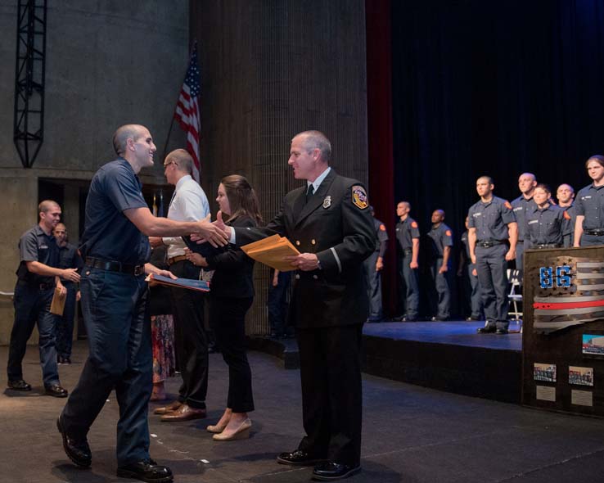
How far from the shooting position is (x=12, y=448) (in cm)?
348

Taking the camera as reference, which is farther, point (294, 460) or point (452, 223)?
point (452, 223)

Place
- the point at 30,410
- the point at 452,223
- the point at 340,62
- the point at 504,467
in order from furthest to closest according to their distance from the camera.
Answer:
the point at 452,223 > the point at 340,62 > the point at 30,410 > the point at 504,467

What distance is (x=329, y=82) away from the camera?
911 cm

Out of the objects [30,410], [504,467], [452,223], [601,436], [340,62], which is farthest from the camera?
[452,223]

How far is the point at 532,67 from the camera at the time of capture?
36.0 feet

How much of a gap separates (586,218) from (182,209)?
13.4ft

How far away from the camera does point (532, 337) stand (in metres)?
4.68

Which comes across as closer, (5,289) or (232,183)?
(232,183)

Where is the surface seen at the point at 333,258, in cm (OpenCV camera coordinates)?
(14, 7, 294)

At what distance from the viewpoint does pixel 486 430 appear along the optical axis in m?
3.95

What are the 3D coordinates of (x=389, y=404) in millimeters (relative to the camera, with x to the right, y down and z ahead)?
(646, 1204, 4887)

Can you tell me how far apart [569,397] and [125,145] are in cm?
328

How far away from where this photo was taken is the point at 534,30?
35.9 feet

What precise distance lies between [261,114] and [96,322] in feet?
20.5

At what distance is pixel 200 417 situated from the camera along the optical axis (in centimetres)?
428

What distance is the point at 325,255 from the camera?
2943 millimetres

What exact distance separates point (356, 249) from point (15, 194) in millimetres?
7835

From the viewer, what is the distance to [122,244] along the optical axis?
10.0 ft

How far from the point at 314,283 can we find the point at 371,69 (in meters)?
8.26

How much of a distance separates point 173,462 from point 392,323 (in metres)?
5.55

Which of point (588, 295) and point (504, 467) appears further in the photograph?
point (588, 295)

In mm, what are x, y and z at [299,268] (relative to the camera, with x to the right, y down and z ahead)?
(-13, 125, 3010)
